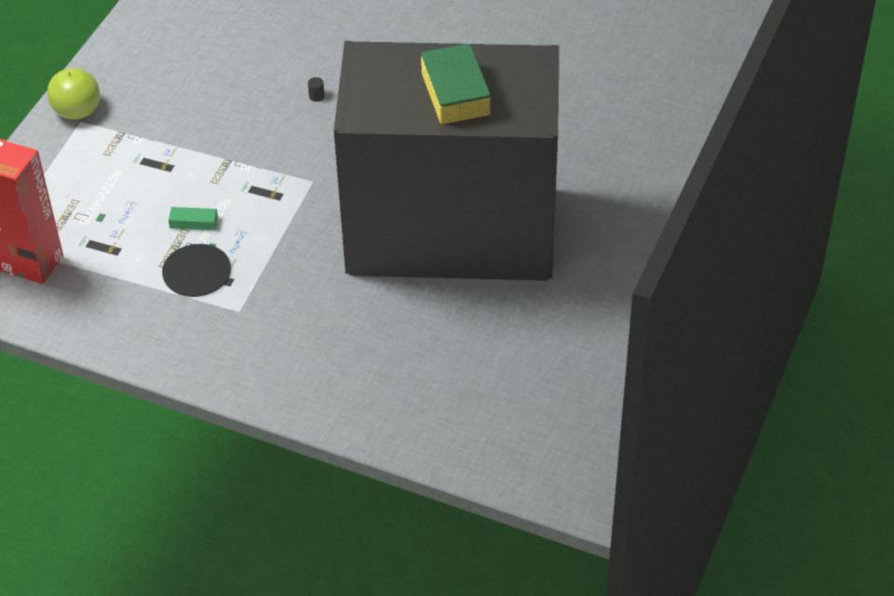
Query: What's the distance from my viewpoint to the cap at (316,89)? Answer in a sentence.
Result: The camera is 9.7 ft from the cap at (316,89).
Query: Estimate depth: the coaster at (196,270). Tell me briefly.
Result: Looks like 9.0 ft.
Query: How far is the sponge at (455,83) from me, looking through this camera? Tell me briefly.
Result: About 8.3 ft.
